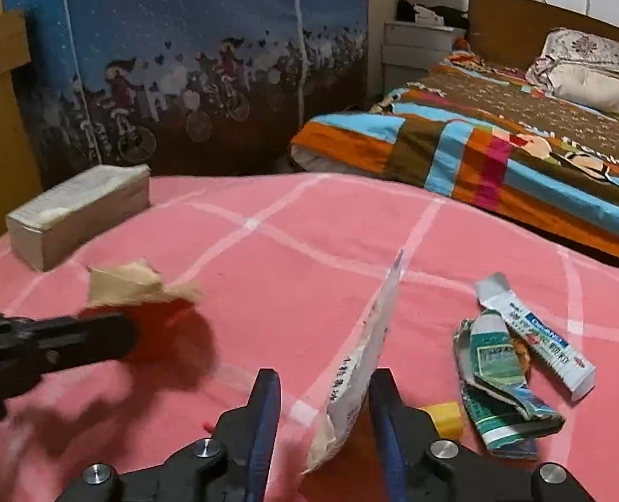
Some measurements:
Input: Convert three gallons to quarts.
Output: Three gallons is 12 quarts.
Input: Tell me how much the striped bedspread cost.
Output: I can't tell the price of the bedspread from a photo.
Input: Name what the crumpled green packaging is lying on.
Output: The pink cloth
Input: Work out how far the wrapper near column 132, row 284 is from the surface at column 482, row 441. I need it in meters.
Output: 0.153 m
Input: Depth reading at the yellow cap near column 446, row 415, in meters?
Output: 0.108 m
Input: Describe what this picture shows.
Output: Black gripper fingers reach over a pink cloth with pale lines, where a thin whitish wrapper, crumpled packaging and a thick block-like object can be seen, with a colourful bed and a dark blue patterned curtain behind.
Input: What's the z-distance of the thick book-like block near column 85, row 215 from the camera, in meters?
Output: 0.253 m
